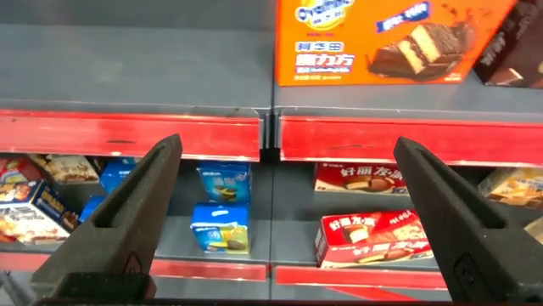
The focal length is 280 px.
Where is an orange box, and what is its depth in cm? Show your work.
Pixel: (353, 42)
Edge pixels: (277, 42), (486, 42)
Size in pixels = 486 - 277 = 209 px
Actual size: about 17.6 cm
Distance from the camera = focal length * actual size / size in pixels = 280 * 17.6 / 209 = 23.6 cm
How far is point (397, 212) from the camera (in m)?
0.505
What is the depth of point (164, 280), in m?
0.575
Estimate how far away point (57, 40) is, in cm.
31.9
